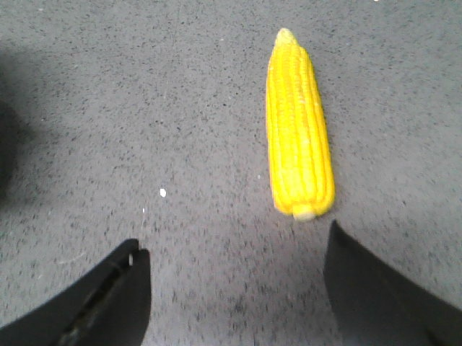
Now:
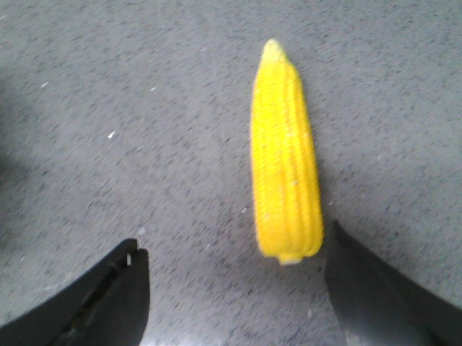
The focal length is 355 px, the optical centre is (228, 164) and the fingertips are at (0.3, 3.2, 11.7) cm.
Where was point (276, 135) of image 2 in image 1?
[290, 101]
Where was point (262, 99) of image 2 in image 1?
[276, 74]
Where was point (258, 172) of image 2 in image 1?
[273, 135]
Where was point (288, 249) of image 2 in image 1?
[302, 201]
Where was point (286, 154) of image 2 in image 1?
[300, 118]
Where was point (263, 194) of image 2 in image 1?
[277, 153]
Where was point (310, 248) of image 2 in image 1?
[323, 200]
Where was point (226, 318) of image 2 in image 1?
[241, 274]
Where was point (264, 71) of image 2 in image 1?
[278, 51]
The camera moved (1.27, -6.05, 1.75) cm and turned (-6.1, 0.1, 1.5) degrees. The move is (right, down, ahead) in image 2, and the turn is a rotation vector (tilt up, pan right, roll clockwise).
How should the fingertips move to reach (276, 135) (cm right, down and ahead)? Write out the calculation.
Same point in image 1: (290, 101)
Lens distortion: small
Without the rotation = (290, 101) rotated by (6.1, -0.1, -1.5) degrees = (289, 59)
Shift in y = 59 - 135 = -76 px
Pixels from centre = 59 - 164 = -105 px
Depth = (focal length * move down - pixels from centre * move ahead) / shift = (355 * (-6.05) - (-105) * 1.75) / (-76) = (-2147.75 - (-183.75)) / (-76) = -1964 / (-76) = 25.8 cm
Right of the camera = (x - centre x) * depth / focal length = (276 - 228) * 25.8 / 355 = 3.5 cm
Down from the camera = (y - centre y) * depth / focal length = (135 - 164) * 25.8 / 355 = -2.1 cm
Offset = (right, down, depth) - fingertips = (3.5, -2.1, 25.8) - (0.3, 3.2, 11.7) = (3.2, -5.3, 14.1) cm
Between the fingers? no
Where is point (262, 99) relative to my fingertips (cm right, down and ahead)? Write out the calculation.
Same point in image 1: (276, 74)
Lens distortion: small
Without the rotation = (276, 74) rotated by (6.1, -0.1, -1.5) degrees = (274, 31)
Shift in y = 31 - 99 = -68 px
Pixels from centre = 31 - 164 = -133 px
Depth = (focal length * move down - pixels from centre * move ahead) / shift = (355 * (-6.05) - (-133) * 1.75) / (-68) = (-2147.75 - (-232.75)) / (-68) = -1915 / (-68) = 28.2 cm
Right of the camera = (x - centre x) * depth / focal length = (262 - 228) * 28.2 / 355 = 2.7 cm
Down from the camera = (y - centre y) * depth / focal length = (99 - 164) * 28.2 / 355 = -5.2 cm
Offset = (right, down, depth) - fingertips = (2.7, -5.2, 28.2) - (0.3, 3.2, 11.7) = (2.4, -8.4, 16.5) cm
Between the fingers? no
